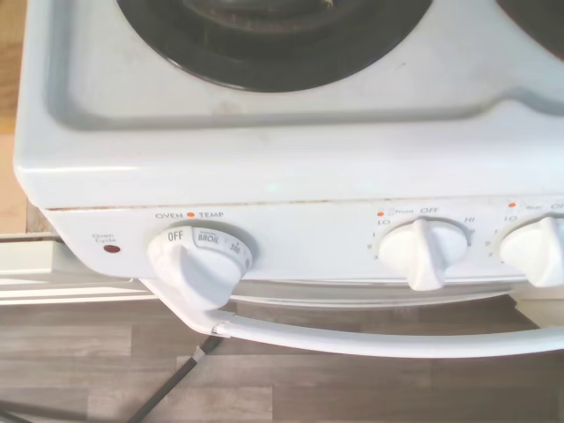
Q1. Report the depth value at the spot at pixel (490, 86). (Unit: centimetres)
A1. The camera is 27.4 centimetres from the spot at pixel (490, 86).

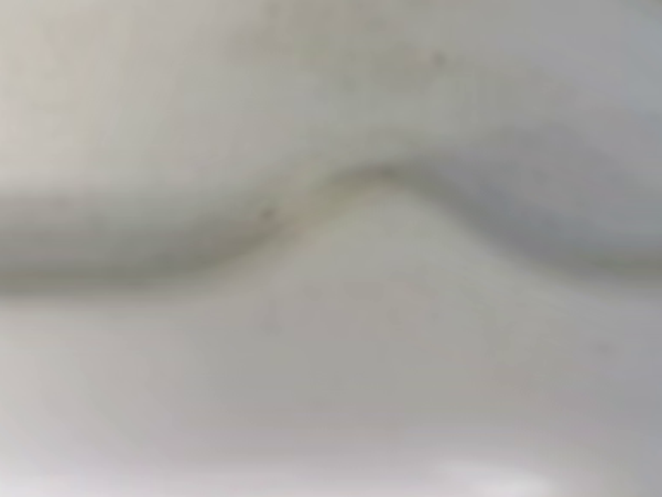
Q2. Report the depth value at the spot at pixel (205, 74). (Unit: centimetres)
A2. The camera is 11.0 centimetres from the spot at pixel (205, 74).

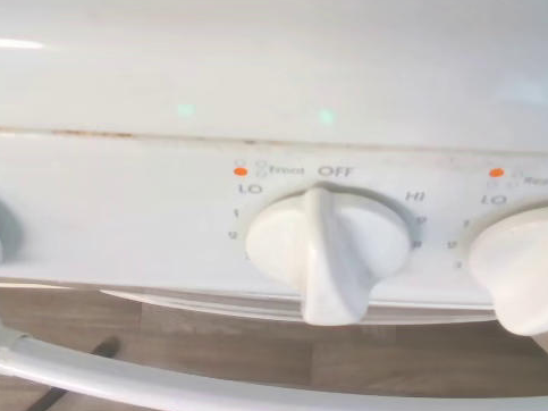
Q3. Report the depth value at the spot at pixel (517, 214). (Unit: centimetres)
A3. The camera is 19.8 centimetres from the spot at pixel (517, 214).

